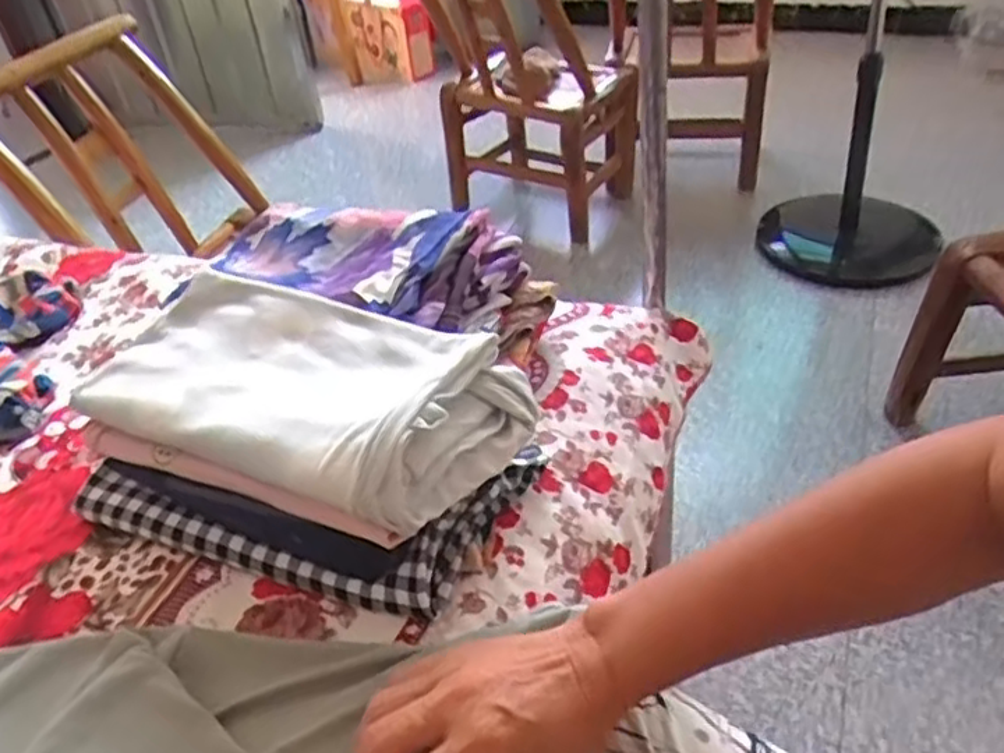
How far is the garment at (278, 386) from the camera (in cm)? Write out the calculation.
Endpoints: (147, 326), (510, 460)
Physical size ≈ 25.4 cm
Size in pixels = √((510 − 147)² + (460 − 326)²) = 387 px
Focal length ≈ 800 px
Distance from the camera = focal length × physical size / size in pixels = 800 × 25.4 / 387 = 52.5 cm
